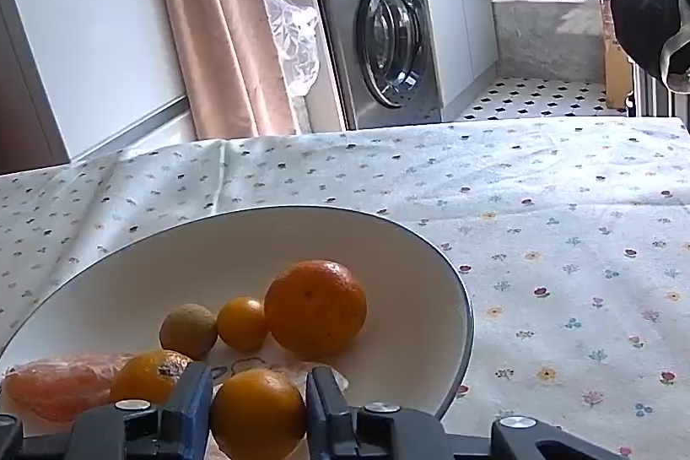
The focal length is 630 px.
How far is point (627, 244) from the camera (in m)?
0.285
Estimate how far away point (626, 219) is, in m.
0.304
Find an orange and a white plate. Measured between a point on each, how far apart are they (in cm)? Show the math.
Orange: at (317, 300), depth ≈ 25.6 cm
White plate: at (411, 354), depth ≈ 23.7 cm
Offset in the image plane ≈ 4.0 cm
Depth offset = 25.6 - 23.7 = 1.9 cm
Distance = √(offset in the image plane² + depth offset²) = √(4.0² + 1.9²) = 4.4 cm
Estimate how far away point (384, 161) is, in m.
0.445
